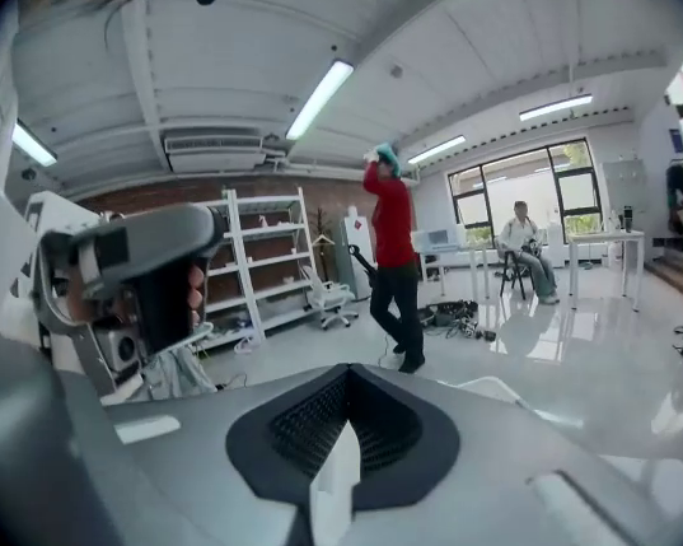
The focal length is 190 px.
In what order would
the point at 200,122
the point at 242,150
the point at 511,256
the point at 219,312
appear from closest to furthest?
the point at 200,122 < the point at 511,256 < the point at 242,150 < the point at 219,312

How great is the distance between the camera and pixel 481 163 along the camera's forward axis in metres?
3.68

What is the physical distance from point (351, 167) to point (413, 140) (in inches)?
62.71

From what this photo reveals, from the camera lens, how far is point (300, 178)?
3479mm

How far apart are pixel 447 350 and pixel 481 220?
14.313ft

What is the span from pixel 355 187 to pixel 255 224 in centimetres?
244.1

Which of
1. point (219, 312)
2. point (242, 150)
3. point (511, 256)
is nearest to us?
point (511, 256)

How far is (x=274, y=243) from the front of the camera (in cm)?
320.0

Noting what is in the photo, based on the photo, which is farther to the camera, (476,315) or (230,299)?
(230,299)

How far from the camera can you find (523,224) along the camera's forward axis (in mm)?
1879

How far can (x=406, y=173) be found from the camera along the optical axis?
5014 millimetres

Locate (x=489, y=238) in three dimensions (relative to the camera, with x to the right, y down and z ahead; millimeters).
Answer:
(3797, -892, 4157)

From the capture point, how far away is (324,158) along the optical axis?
11.876 ft

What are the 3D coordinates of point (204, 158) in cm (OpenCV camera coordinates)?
(-186.9, -153.2, 207.7)

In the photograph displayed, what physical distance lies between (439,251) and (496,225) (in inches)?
125.27

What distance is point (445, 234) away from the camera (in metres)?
2.18

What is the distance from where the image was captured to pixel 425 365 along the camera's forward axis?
1347 millimetres

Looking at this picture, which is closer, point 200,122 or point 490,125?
point 200,122

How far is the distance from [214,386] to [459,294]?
324.0 centimetres

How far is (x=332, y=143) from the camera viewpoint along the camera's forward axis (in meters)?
3.05

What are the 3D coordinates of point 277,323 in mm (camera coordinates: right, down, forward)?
(-920, 732, 2674)

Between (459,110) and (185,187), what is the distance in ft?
14.40

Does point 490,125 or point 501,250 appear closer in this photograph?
point 501,250
